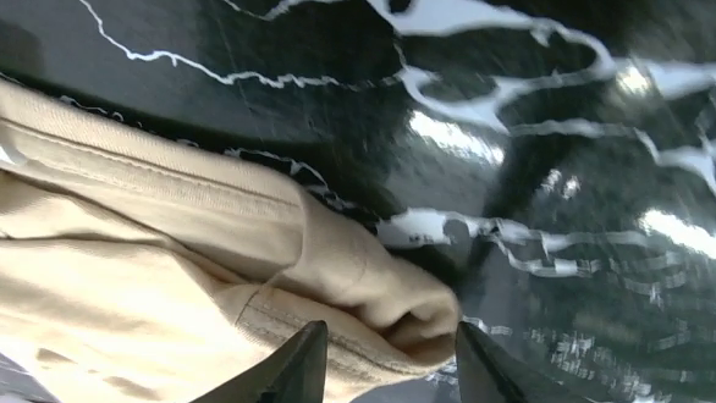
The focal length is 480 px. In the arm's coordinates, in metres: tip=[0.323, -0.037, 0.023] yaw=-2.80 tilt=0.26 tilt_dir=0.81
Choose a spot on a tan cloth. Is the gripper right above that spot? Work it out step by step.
Tan cloth: pixel (144, 244)
Going straight down, the gripper lands at: (392, 321)
Gap right in the image ≈ -0.088 m
Gap up in the image ≈ 0.006 m
Image right, in the arm's axes = (cos(yaw), sin(yaw)) = (cos(-2.80), sin(-2.80)) = (-0.942, -0.335)
Image up, in the arm's axes = (-sin(yaw), cos(yaw)) = (0.335, -0.942)
Move = gap right × image right + gap up × image up = -0.088 × (-0.942, -0.335) + 0.006 × (0.335, -0.942) = (0.085, 0.024) m
Goal = tip + move = (0.323, -0.037) + (0.085, 0.024) = (0.408, -0.013) m
Length of the move = √(0.085² + 0.024²) = 0.088 m
Lined up (within 0.02 m)? 0.088 ≥ 0.02, so no
